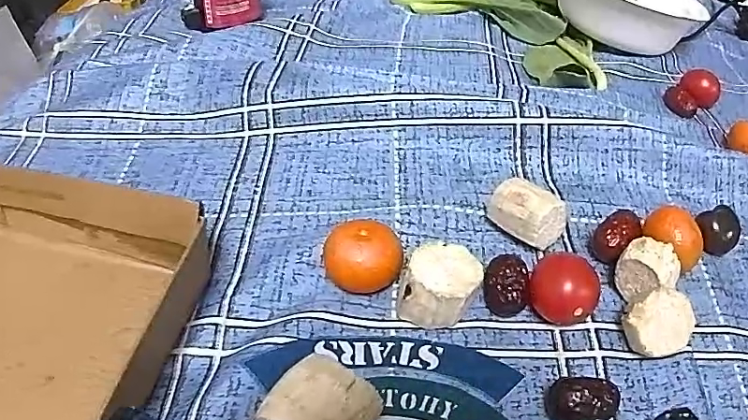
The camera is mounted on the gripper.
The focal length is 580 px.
Query: After mirroring the image left-to-right, is the white bowl seen at (627, 13) on the left or right side? Format: JSON
Result: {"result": "left"}
Query: Turning the image 90 degrees counterclockwise, in which half would the red tomato seen at (564, 287) land, bottom or top? Format: JSON
Result: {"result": "top"}
